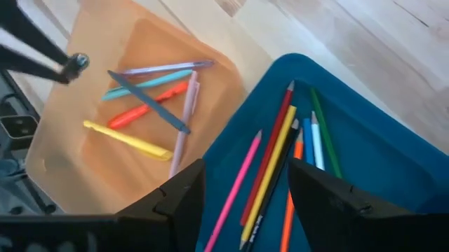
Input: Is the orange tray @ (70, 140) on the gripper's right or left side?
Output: left
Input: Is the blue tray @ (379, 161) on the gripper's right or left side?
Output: right
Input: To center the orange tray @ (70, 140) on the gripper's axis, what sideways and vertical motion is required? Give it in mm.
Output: left: 241 millimetres / down: 81 millimetres
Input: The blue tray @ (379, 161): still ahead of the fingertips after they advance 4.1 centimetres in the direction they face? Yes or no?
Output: yes
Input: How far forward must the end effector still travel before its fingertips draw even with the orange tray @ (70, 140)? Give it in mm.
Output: 213 millimetres
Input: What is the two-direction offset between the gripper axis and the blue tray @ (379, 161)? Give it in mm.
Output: right: 138 millimetres / down: 51 millimetres
